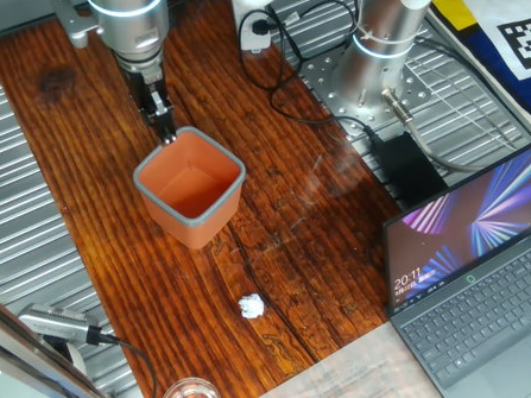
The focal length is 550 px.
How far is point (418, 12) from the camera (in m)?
0.987
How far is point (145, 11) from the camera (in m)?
0.689
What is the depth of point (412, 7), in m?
0.967
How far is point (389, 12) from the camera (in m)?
0.984
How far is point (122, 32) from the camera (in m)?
0.705
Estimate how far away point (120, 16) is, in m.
0.689
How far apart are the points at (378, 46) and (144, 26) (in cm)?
53.2
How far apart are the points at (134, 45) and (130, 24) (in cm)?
4.0
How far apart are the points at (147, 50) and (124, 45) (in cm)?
3.3
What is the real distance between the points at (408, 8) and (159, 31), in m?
0.478
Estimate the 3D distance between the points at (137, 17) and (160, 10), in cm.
4.1
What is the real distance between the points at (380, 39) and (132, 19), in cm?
54.0
